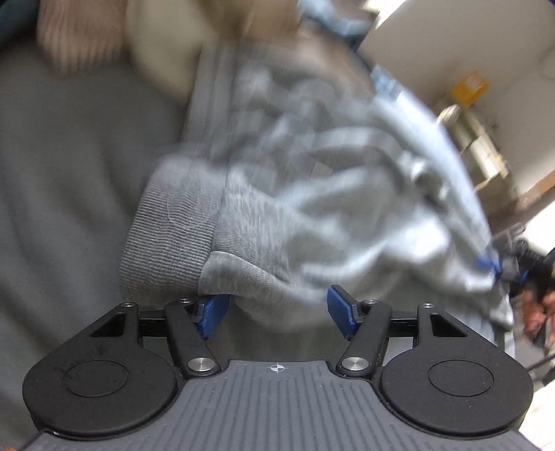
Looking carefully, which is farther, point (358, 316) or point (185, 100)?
point (185, 100)

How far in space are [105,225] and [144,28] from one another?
7.88 inches

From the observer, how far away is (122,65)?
19.4cm

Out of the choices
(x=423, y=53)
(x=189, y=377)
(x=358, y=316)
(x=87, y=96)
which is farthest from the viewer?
(x=423, y=53)

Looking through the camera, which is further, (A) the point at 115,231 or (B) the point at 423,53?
(B) the point at 423,53

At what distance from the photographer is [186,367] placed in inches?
2.50

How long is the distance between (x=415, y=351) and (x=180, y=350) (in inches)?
2.84

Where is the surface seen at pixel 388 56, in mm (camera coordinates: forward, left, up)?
(1288, -687, 1090)

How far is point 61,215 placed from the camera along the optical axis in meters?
0.12

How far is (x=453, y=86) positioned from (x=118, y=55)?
6.715ft

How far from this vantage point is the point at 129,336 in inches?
2.82

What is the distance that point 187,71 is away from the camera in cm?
21.3

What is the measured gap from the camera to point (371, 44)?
123.4 cm

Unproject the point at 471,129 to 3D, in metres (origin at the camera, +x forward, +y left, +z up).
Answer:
(1.293, -1.266, 0.653)

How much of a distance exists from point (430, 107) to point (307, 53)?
178.8 cm

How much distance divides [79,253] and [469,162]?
184.6cm

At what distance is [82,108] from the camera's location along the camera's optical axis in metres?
0.15

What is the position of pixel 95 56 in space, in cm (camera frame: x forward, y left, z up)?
(17.7, 19.6, 18.2)

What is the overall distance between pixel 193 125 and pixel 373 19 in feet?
5.52

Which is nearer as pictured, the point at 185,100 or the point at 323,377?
the point at 323,377

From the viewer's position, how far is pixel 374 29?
1.15 metres

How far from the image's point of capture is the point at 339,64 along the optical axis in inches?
12.86

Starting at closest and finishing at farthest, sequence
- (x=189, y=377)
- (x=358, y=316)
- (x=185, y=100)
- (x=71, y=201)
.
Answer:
(x=189, y=377), (x=358, y=316), (x=71, y=201), (x=185, y=100)
